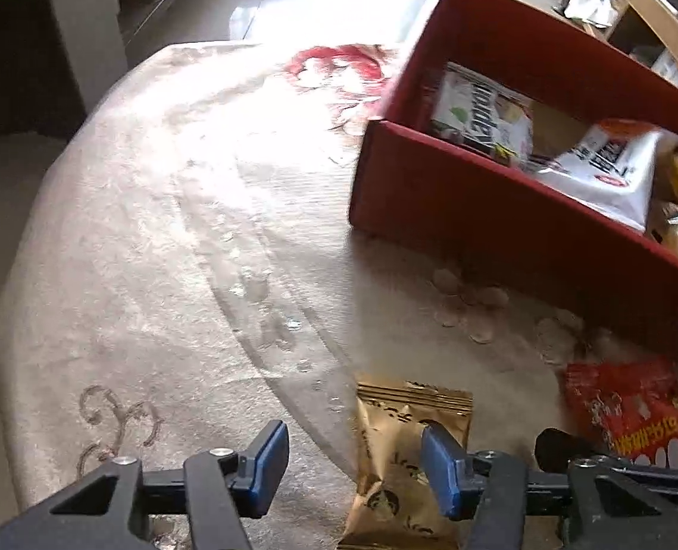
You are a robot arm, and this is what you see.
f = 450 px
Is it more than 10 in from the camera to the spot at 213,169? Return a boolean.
False

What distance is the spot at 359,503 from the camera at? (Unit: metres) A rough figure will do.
I'd say 0.14 m.

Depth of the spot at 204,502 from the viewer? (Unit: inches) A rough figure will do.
It's about 3 in away.

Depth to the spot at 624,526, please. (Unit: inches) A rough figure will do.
2 in or so.

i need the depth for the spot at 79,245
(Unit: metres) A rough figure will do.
The depth is 0.19 m.

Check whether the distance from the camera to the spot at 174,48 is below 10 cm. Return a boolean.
False

